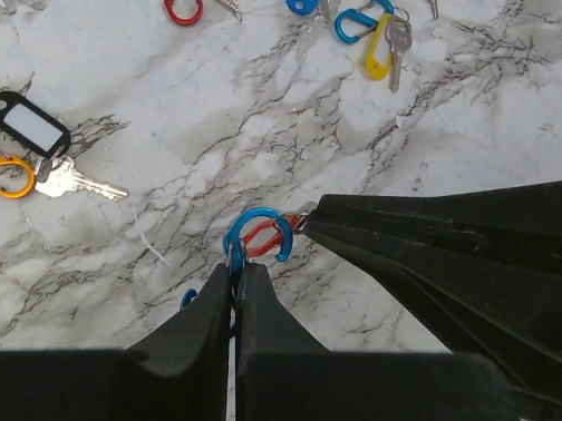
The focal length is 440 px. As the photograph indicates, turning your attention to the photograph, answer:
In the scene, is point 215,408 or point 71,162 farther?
point 71,162

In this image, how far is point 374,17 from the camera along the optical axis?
0.319 meters

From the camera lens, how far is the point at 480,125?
34.1 cm

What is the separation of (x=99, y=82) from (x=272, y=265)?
0.502 ft

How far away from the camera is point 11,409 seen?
0.029 meters

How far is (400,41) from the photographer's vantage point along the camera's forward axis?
0.320m

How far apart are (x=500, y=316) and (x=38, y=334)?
0.763ft

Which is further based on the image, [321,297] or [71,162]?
[321,297]

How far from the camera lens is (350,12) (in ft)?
0.999

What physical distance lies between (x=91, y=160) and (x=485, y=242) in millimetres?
217

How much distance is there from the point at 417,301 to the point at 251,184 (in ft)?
0.519

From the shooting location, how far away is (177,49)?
272 mm

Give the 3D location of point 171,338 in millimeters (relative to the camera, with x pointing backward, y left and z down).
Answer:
(-82, 21, 24)

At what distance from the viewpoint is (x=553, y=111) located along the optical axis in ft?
1.202

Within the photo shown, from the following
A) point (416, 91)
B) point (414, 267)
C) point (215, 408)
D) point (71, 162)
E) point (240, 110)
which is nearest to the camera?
point (215, 408)

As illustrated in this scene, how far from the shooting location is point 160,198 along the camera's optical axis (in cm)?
26.0

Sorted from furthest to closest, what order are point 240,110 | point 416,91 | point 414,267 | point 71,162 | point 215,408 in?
point 416,91
point 240,110
point 71,162
point 414,267
point 215,408

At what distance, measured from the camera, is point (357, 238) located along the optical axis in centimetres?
13.0

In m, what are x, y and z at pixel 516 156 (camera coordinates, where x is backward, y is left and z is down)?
(-0.350, -0.185, -0.042)

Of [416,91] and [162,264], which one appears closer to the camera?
[162,264]

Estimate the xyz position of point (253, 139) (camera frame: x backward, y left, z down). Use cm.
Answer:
(-28.2, 1.8, -4.6)

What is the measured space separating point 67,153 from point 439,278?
21.8 cm

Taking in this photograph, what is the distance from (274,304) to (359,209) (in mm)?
46
